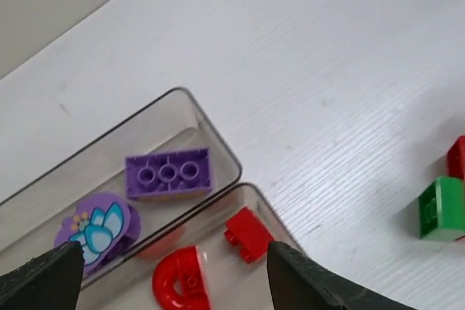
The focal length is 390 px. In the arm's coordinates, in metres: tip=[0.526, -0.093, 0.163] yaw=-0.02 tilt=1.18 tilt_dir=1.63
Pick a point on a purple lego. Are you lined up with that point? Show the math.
Purple lego: pixel (167, 175)
Going straight down, the gripper lands at: (216, 282)
Error right in the picture ≈ -0.032 m
Error up in the picture ≈ 0.077 m
Picture right, in the arm's axes = (cos(yaw), sin(yaw)) = (cos(-0.02), sin(-0.02)) = (1.000, -0.020)
Picture up, in the arm's axes = (-sin(yaw), cos(yaw)) = (0.020, 1.000)
Move = error right × picture right + error up × picture up = -0.032 × (1.000, -0.020) + 0.077 × (0.020, 1.000) = (-0.030, 0.078) m
Target = tip + move = (0.526, -0.093) + (-0.030, 0.078) = (0.496, -0.015) m
Length of the move = √((-0.030)² + 0.078²) = 0.084 m
Lined up (within 0.02 m)? 0.084 ≥ 0.02, so no
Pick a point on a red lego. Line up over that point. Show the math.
Red lego: pixel (180, 266)
Going straight down, the gripper lands at: (216, 282)
Error right in the picture ≈ -0.022 m
Error up in the picture ≈ 0.010 m
Picture right, in the arm's axes = (cos(yaw), sin(yaw)) = (cos(-0.02), sin(-0.02)) = (1.000, -0.020)
Picture up, in the arm's axes = (-sin(yaw), cos(yaw)) = (0.020, 1.000)
Move = error right × picture right + error up × picture up = -0.022 × (1.000, -0.020) + 0.010 × (0.020, 1.000) = (-0.022, 0.010) m
Target = tip + move = (0.526, -0.093) + (-0.022, 0.010) = (0.504, -0.083) m
Length of the move = √((-0.022)² + 0.010²) = 0.024 m
Lined up before moving (within 0.02 m)? 0.024 ≥ 0.02, so no
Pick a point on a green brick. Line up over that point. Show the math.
Green brick: pixel (441, 201)
Going straight down, the gripper lands at: (216, 282)
Error right in the picture ≈ 0.139 m
Error up in the picture ≈ 0.039 m
Picture right, in the arm's axes = (cos(yaw), sin(yaw)) = (cos(-0.02), sin(-0.02)) = (1.000, -0.020)
Picture up, in the arm's axes = (-sin(yaw), cos(yaw)) = (0.020, 1.000)
Move = error right × picture right + error up × picture up = 0.139 × (1.000, -0.020) + 0.039 × (0.020, 1.000) = (0.140, 0.036) m
Target = tip + move = (0.526, -0.093) + (0.140, 0.036) = (0.666, -0.057) m
Length of the move = √(0.140² + 0.036²) = 0.145 m
Lined up before moving (within 0.02 m)? 0.145 ≥ 0.02, so no
